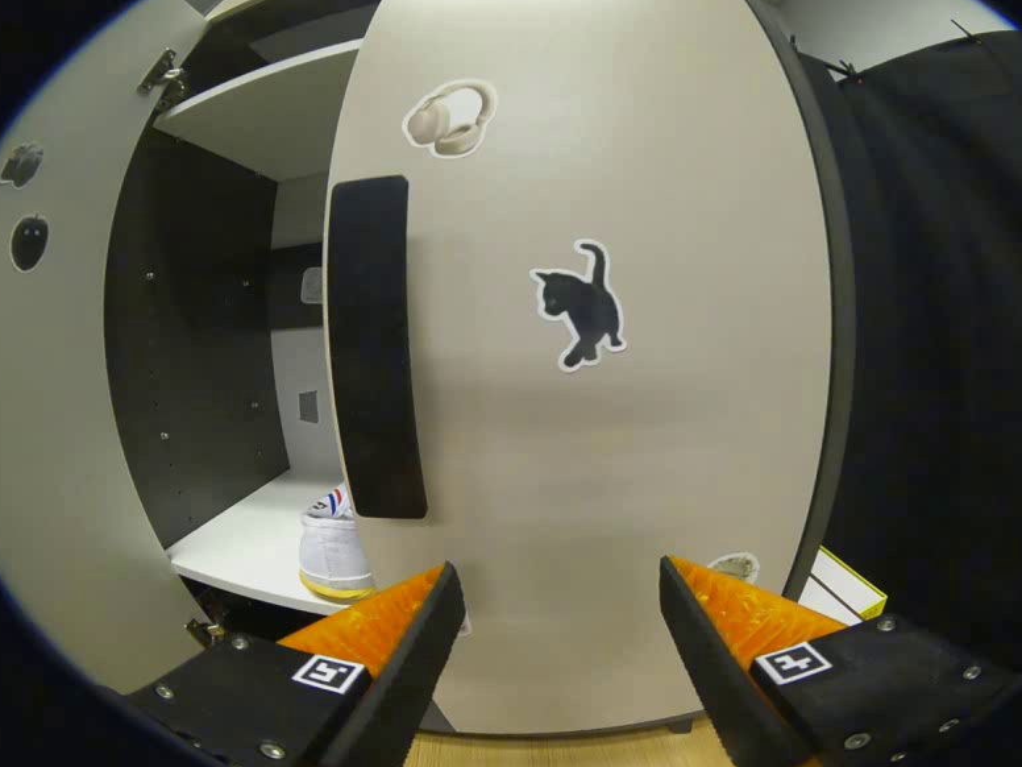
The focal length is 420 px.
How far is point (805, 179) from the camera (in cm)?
18.6
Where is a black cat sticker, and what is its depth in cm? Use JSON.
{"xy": [581, 307], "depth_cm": 19.1}
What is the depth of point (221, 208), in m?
0.371
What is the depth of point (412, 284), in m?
0.184
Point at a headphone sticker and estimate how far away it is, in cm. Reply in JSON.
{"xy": [451, 119], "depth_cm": 17.3}
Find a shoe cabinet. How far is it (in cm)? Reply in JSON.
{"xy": [212, 307], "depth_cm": 38.4}
